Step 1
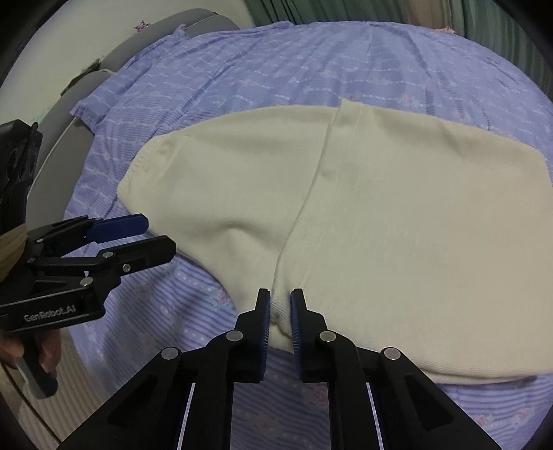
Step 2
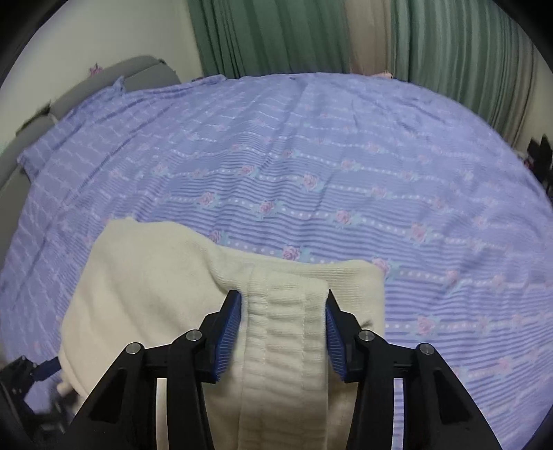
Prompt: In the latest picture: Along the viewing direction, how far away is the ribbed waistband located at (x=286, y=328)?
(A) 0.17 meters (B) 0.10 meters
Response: (B) 0.10 meters

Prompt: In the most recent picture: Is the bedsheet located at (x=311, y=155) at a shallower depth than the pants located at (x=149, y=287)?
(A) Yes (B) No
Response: (B) No

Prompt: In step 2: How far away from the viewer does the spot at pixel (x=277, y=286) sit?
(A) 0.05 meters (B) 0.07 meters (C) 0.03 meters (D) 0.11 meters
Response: (D) 0.11 meters

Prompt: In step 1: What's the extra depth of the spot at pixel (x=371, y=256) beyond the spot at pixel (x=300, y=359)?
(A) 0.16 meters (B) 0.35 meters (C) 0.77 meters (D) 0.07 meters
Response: (D) 0.07 meters

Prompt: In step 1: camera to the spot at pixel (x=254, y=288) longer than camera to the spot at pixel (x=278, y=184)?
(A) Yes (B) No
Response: (B) No

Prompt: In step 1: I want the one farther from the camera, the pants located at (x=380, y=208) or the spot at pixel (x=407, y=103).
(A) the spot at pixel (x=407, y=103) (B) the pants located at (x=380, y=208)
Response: (A) the spot at pixel (x=407, y=103)

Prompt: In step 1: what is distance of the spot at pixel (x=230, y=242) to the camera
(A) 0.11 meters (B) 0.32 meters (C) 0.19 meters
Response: (C) 0.19 meters

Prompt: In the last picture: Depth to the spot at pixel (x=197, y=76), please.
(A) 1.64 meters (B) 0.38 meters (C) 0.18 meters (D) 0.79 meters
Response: (A) 1.64 meters

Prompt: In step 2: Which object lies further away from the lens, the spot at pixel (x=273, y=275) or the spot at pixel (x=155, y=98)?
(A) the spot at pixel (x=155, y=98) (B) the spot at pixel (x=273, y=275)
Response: (A) the spot at pixel (x=155, y=98)

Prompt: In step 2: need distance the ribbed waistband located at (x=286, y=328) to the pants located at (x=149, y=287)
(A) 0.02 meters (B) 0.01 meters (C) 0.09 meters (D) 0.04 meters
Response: (C) 0.09 meters

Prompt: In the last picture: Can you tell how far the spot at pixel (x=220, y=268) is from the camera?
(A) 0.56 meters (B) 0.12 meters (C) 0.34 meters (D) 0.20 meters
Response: (B) 0.12 meters

